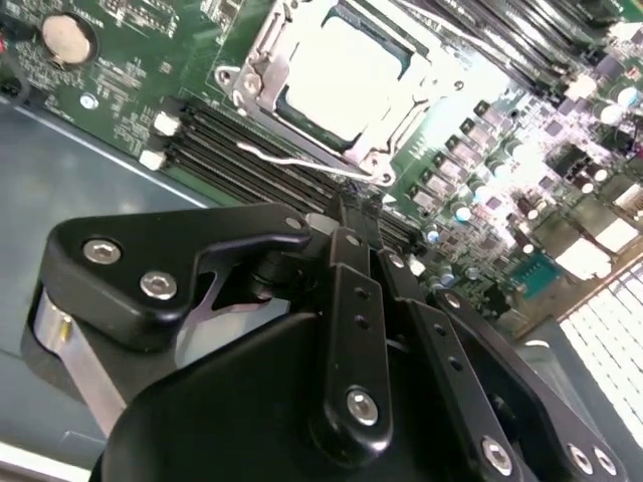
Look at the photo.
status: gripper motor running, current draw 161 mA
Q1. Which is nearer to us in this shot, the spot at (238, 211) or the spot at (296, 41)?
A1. The spot at (238, 211)

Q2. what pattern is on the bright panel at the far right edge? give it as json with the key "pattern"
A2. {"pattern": "grid"}

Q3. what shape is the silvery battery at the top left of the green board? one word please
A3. round

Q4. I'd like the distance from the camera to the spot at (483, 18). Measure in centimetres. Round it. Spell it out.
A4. Seventeen centimetres

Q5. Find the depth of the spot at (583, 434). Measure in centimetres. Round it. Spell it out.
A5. Eight centimetres

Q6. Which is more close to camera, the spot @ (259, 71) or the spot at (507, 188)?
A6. The spot @ (259, 71)

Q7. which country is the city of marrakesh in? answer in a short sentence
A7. marrakesh is in morocco.

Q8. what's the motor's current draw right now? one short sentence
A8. the gripper motor is drawing 161 mA.

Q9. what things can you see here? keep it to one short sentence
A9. there's a black robot gripper with metal screws, a green circuit board with a cpu socket and memory slots, and a grey surface.

